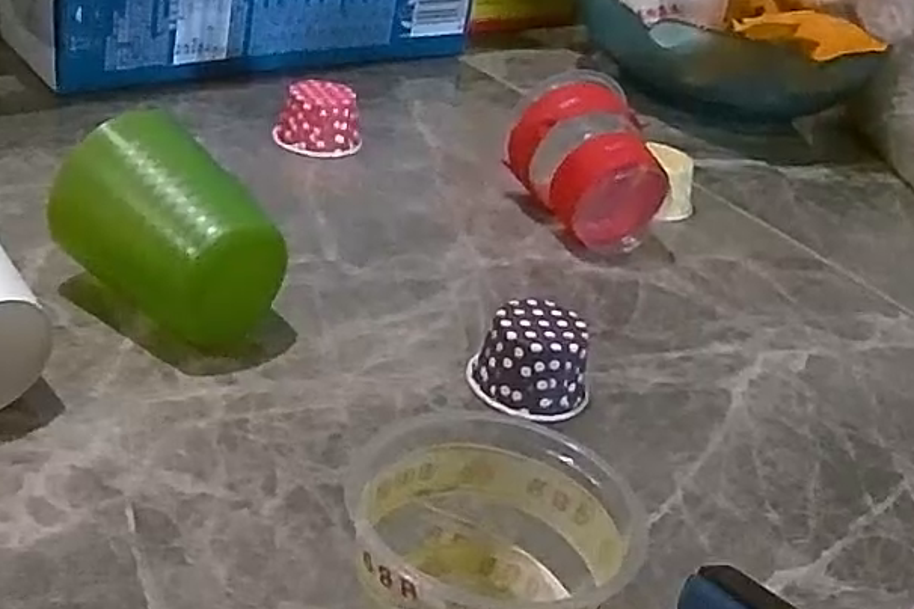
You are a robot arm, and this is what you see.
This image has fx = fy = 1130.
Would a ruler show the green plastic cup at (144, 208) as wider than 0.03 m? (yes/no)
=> yes
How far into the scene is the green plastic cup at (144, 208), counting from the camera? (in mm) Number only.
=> 426
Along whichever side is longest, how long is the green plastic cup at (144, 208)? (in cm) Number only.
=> 10.2
